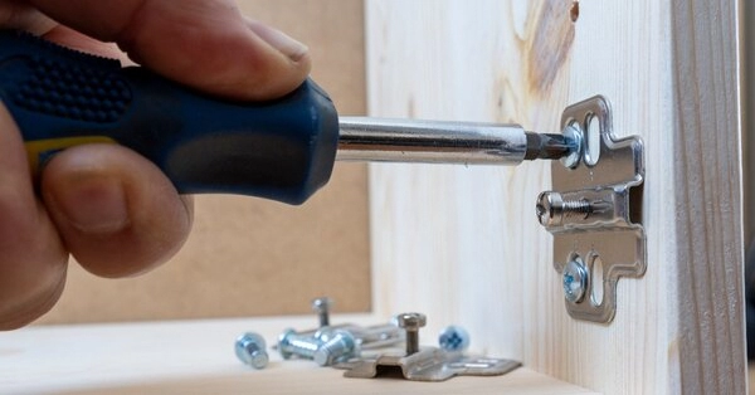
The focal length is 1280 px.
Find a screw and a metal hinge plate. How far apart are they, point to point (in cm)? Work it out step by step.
Screw: at (559, 209), depth ~ 31.7 cm
Metal hinge plate: at (595, 211), depth ~ 30.9 cm
Offset in the image plane ~ 0.8 cm
Depth offset = 31.7 - 30.9 = 0.8 cm
Distance = sqrt(offset in the image plane**2 + depth offset**2) = sqrt(0.8**2 + 0.8**2) = 1.1 cm
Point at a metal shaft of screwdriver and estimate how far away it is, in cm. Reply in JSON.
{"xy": [444, 142], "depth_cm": 32.0}
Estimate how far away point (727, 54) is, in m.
0.29
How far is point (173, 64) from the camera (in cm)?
27.0
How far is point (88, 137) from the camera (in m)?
0.26
